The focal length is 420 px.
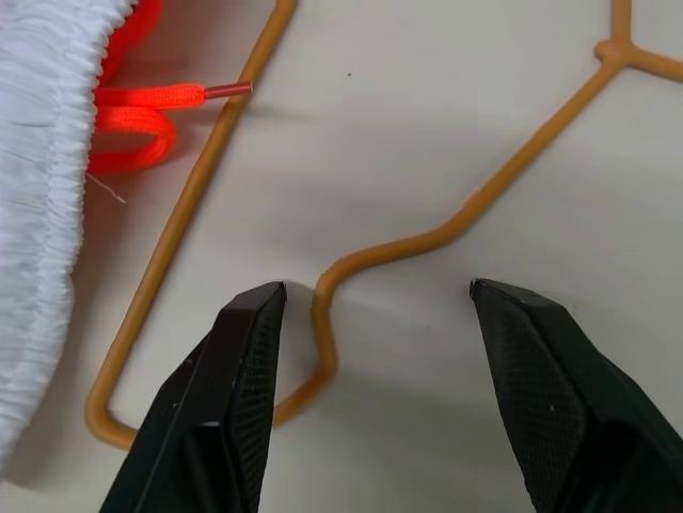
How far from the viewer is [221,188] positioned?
10.9 centimetres

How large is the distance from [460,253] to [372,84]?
5.1 cm

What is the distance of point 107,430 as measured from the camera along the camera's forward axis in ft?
0.329

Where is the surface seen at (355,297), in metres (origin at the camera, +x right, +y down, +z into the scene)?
(0.004, 0.011, 0.105)

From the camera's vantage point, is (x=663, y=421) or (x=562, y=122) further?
(x=562, y=122)

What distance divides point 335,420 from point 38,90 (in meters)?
0.094

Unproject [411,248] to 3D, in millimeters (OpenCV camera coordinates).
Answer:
(18, -1, 105)

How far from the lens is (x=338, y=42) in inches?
4.53

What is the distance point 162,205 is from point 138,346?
0.036 metres

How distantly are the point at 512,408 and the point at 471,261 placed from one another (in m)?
0.038

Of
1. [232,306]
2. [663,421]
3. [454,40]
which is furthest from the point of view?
[454,40]

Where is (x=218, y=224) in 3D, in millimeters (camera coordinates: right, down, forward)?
(-31, -7, 108)

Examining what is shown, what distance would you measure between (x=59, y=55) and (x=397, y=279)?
3.41 inches

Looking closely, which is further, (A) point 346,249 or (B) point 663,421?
(A) point 346,249

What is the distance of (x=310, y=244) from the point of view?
107mm

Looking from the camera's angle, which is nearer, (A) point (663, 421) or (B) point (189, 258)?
(A) point (663, 421)

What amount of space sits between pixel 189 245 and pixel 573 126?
10.5cm

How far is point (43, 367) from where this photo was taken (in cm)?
9.2

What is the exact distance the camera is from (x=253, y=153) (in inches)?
4.36

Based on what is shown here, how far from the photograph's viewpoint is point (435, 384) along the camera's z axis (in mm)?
101

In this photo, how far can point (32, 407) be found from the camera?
0.092 metres

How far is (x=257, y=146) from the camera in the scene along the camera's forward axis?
11.1cm

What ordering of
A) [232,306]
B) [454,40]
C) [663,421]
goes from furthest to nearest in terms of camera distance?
[454,40] > [232,306] > [663,421]
